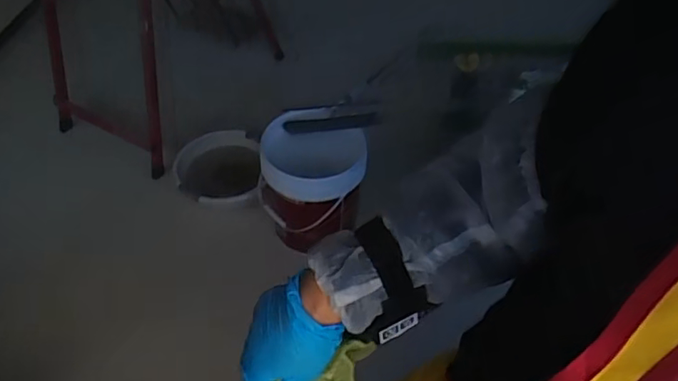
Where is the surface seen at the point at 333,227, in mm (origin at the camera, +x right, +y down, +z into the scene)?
(-17, 114, 1763)

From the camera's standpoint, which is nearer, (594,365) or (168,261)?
(594,365)

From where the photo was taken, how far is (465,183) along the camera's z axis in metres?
0.435

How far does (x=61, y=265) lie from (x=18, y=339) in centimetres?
23.1

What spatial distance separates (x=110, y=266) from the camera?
5.680 ft

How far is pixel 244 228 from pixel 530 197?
1564 mm

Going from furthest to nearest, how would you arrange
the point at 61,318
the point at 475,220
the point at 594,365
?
the point at 61,318, the point at 475,220, the point at 594,365

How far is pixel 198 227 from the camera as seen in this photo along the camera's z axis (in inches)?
71.62

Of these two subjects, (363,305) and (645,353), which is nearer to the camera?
(645,353)

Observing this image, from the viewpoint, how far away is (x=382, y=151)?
1669mm

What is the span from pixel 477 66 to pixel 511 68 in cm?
11.0

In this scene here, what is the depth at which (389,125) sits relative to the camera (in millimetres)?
1738

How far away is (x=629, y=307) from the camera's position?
207 mm

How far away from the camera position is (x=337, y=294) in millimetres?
409

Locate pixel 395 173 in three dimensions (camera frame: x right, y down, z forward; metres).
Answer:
(0.169, -0.051, 1.705)

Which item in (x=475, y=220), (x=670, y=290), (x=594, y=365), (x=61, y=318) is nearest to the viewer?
(x=670, y=290)

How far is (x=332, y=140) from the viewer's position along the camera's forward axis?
1.746 m

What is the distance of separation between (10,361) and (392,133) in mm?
1264

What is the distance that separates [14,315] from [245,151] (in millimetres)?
945

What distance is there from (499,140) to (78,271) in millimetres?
1616

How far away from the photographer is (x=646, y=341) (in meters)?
0.202

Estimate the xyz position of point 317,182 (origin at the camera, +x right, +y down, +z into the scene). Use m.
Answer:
(-0.062, -0.023, 1.607)

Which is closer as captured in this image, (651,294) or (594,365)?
(651,294)
